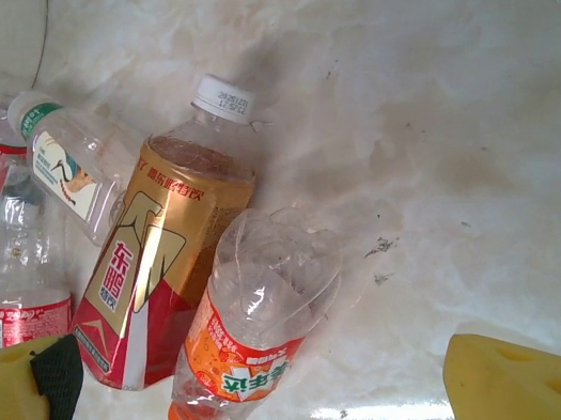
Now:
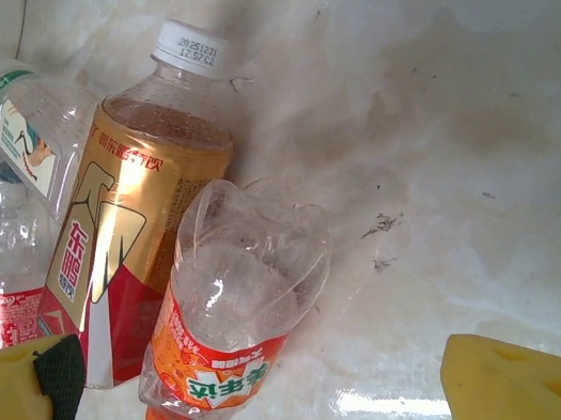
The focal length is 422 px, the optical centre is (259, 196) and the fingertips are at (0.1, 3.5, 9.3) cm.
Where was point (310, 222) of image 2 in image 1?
[326, 244]
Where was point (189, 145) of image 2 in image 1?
[225, 180]
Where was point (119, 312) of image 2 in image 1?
[156, 320]
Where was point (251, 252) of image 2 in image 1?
[281, 267]
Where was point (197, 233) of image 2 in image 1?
[238, 252]
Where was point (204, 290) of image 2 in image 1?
[247, 297]
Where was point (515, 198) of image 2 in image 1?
[486, 226]
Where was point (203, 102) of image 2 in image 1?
[234, 143]
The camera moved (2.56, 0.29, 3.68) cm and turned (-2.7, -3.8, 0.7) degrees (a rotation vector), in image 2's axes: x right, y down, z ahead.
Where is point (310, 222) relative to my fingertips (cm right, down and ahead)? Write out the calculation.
Same point in image 1: (326, 244)
Lens distortion: small
Corrected for the turn = (326, 244) rotated by (2.7, 3.8, -0.7) degrees = (355, 223)
Shift in x = 355 - 310 = 45 px
Pixels from centre = 355 - 259 = 96 px
Depth = (focal length × move right - pixels from centre × move ahead) / shift = (422 × 2.56 - 96 × 3.68) / 45 = (1080.32 - 353.28) / 45 = 727.04 / 45 = 16.2 cm
Right of the camera = (x - centre x) × depth / focal length = (310 - 259) × 16.2 / 422 = 2.0 cm
Down from the camera = (y - centre y) × depth / focal length = (222 - 196) × 16.2 / 422 = 1.0 cm
From the fingertips = (right, down, depth) - fingertips = (2.0, 1.0, 16.2) - (0.1, 3.5, 9.3) = (1.9, -2.5, 6.9) cm
Between the fingers? no
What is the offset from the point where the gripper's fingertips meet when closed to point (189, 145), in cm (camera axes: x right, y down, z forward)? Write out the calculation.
Same point in image 1: (225, 180)
Lens distortion: small
Corrected for the turn = (225, 180) rotated by (2.7, 3.8, -0.7) degrees = (253, 160)
Shift in x = 253 - 189 = 64 px
Pixels from centre = 253 - 259 = -6 px
Depth = (focal length × move right - pixels from centre × move ahead) / shift = (422 × 2.56 - (-6) × 3.68) / 64 = (1080.32 - (-22.08)) / 64 = 1102.4 / 64 = 17.2 cm
Right of the camera = (x - centre x) × depth / focal length = (189 - 259) × 17.2 / 422 = -2.9 cm
Down from the camera = (y - centre y) × depth / focal length = (145 - 196) × 17.2 / 422 = -2.1 cm
From the fingertips = (right, down, depth) - fingertips = (-2.9, -2.1, 17.2) - (0.1, 3.5, 9.3) = (-3.0, -5.6, 7.9) cm
Between the fingers? no
